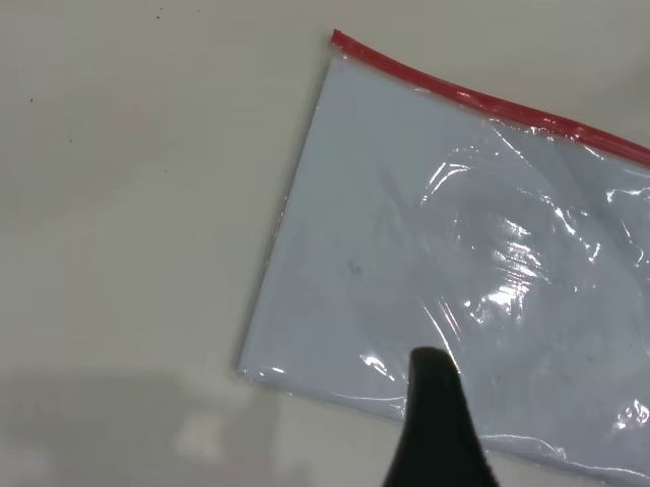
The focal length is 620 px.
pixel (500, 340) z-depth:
0.408 m
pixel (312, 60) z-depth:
0.427 m
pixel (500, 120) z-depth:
0.451 m
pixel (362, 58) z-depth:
0.430 m
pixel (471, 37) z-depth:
0.474 m
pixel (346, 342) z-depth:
0.381 m
